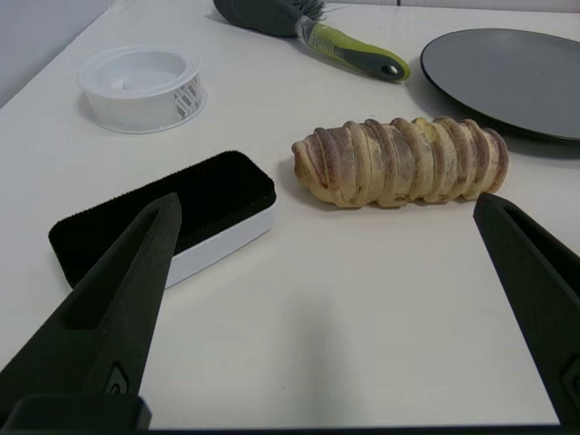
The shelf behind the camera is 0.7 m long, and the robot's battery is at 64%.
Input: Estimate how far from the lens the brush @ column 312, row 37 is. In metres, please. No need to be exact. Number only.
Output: 0.43
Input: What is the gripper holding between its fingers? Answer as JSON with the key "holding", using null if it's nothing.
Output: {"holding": null}
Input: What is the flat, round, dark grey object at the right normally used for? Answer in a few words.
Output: Serving food
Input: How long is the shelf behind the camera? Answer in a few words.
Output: 0.7 m
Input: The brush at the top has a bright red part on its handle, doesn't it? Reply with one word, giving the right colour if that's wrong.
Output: Green
